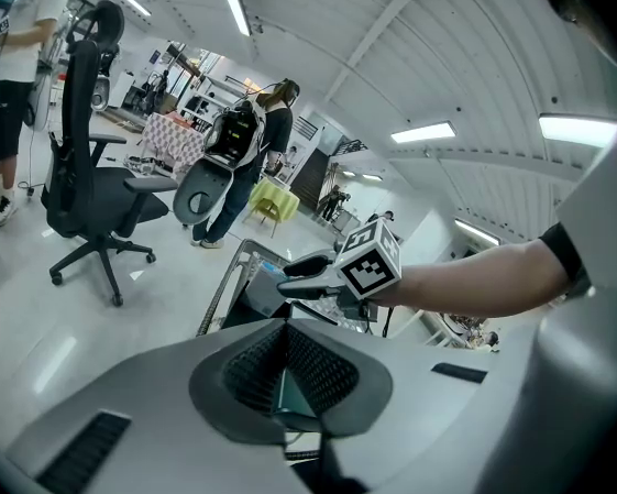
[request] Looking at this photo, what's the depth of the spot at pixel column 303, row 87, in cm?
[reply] 268.0 centimeters
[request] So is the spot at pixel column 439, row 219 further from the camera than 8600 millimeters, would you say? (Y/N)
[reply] N
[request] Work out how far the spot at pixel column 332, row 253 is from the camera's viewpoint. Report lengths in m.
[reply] 0.303 meters
